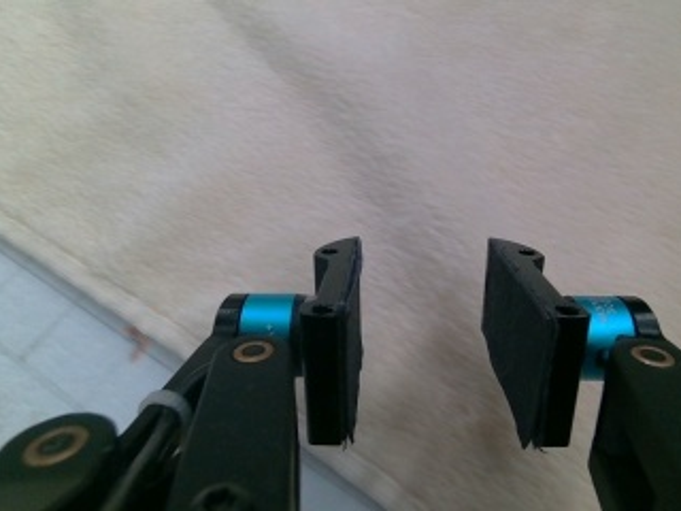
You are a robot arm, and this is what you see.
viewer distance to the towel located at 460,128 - 6.5 in
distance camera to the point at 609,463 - 2.6 in
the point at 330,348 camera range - 2.9 in
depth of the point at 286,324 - 3.3 in
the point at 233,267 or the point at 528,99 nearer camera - the point at 233,267
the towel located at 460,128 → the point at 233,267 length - 3.7 in
